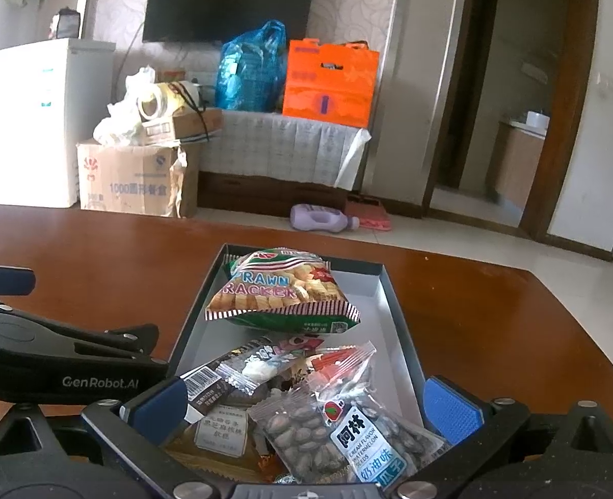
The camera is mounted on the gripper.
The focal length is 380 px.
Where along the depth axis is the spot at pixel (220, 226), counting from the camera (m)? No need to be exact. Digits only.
0.5

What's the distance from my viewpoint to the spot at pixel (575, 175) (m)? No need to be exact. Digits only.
2.2

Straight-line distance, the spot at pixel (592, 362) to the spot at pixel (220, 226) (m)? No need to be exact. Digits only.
0.5

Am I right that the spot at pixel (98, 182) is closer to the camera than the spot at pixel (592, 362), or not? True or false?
False.

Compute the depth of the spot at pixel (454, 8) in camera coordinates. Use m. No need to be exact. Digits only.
1.8

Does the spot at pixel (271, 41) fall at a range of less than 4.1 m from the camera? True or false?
True.

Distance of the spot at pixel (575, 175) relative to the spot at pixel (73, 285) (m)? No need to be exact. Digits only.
2.9

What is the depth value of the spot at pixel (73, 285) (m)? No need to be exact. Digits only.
0.4

